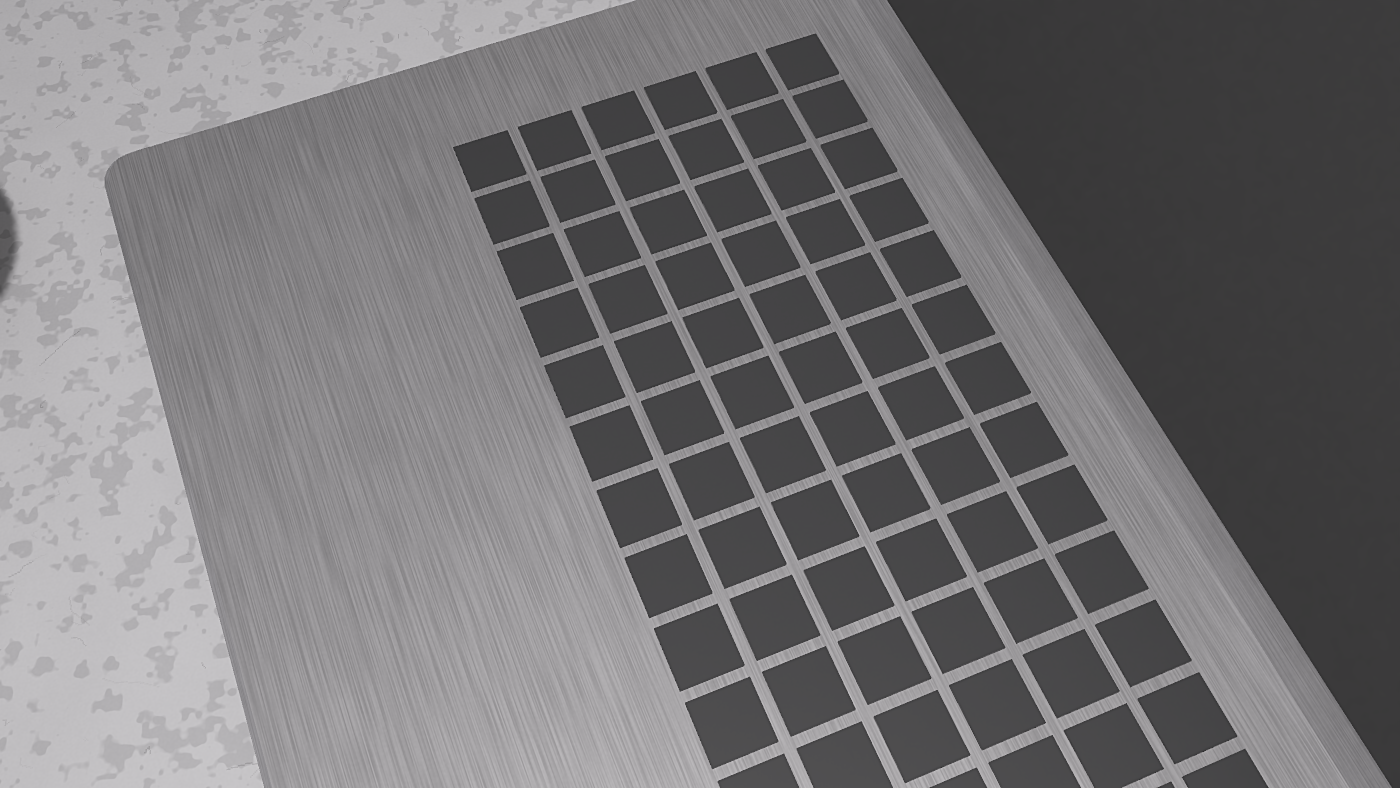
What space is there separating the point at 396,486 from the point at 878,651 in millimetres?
122

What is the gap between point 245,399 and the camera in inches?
14.37

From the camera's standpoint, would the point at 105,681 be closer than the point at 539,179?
Yes

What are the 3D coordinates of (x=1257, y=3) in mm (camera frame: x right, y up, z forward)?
(124, 87, 322)

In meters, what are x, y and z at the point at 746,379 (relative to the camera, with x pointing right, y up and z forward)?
(0.012, 0.004, 0.367)

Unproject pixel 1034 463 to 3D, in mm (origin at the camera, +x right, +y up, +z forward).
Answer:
(82, -17, 356)

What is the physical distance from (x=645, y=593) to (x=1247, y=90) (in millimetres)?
178

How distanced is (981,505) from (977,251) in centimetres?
7.5

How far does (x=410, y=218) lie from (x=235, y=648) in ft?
0.409

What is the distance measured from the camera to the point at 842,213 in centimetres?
39.2

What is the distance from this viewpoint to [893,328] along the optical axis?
0.375 m

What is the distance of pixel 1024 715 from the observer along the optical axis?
1.066 feet

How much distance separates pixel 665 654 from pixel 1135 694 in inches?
4.21

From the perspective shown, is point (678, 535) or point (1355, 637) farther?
point (678, 535)

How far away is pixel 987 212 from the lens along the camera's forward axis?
0.394m

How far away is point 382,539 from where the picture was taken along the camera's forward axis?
346mm

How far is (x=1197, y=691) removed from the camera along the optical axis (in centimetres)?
32.8

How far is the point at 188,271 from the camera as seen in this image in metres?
0.384

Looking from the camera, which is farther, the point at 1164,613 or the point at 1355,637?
the point at 1164,613

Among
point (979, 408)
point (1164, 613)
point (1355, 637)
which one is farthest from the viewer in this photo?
point (979, 408)

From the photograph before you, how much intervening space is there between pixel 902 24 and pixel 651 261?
0.105m

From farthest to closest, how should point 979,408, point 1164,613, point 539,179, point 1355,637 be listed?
point 539,179 → point 979,408 → point 1164,613 → point 1355,637

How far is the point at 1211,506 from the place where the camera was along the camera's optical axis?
342 millimetres
